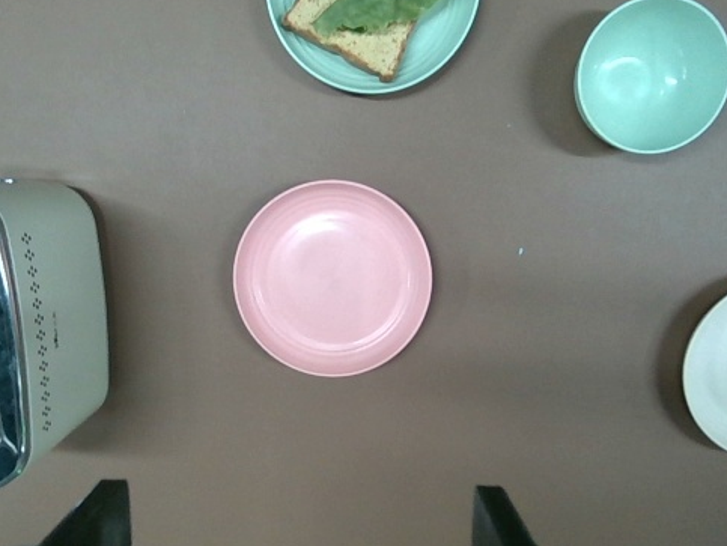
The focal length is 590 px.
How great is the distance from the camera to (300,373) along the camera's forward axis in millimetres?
617

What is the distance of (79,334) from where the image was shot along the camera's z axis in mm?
529

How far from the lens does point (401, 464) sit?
629 mm

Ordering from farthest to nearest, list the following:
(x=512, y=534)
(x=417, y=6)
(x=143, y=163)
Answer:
(x=143, y=163)
(x=417, y=6)
(x=512, y=534)

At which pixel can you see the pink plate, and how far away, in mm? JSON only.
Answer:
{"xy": [331, 276], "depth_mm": 601}

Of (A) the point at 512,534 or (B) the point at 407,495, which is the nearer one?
(A) the point at 512,534

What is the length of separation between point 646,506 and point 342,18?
59.5 cm

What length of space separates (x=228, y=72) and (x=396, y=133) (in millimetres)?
177

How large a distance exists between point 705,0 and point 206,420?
649 millimetres

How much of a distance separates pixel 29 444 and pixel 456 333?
40.8 centimetres

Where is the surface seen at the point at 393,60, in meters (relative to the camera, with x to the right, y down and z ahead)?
(0.028, -0.199, 0.557)

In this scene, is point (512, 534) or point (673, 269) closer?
point (512, 534)

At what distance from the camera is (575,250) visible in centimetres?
60.2

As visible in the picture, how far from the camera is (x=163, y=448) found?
62.5cm

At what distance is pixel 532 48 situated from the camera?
1.894ft

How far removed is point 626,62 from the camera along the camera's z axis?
0.57 meters

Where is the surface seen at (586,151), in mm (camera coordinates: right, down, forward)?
(220, -120, 590)

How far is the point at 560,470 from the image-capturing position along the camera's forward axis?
630mm
